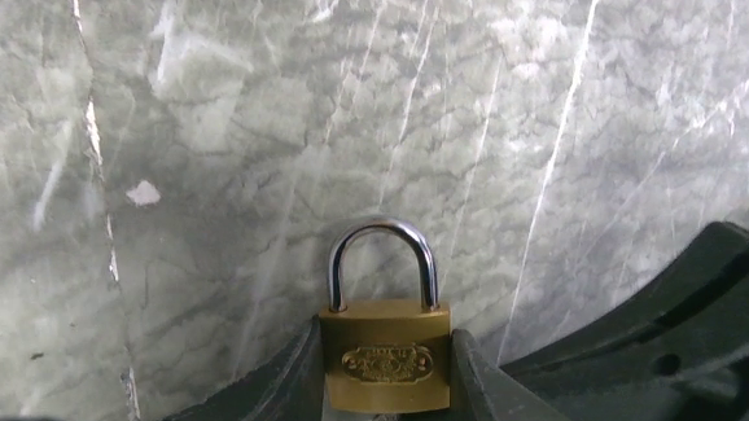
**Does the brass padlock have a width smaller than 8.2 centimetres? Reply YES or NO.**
YES

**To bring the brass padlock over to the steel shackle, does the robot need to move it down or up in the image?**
Up

